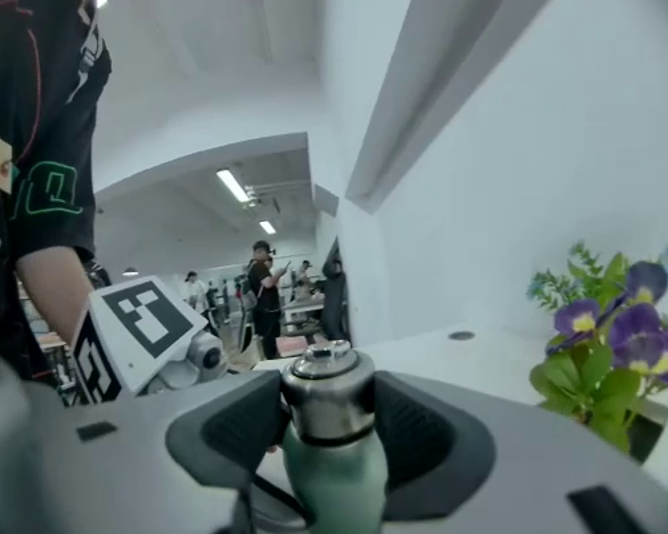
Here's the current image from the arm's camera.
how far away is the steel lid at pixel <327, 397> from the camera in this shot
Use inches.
3.6 inches
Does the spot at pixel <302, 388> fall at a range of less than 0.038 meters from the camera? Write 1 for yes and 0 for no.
0
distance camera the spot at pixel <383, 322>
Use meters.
1.179 meters
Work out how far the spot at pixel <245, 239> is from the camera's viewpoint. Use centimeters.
404.7 centimeters
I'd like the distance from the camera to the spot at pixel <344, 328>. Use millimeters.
1436 millimeters
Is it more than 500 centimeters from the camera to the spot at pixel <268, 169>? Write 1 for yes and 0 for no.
0
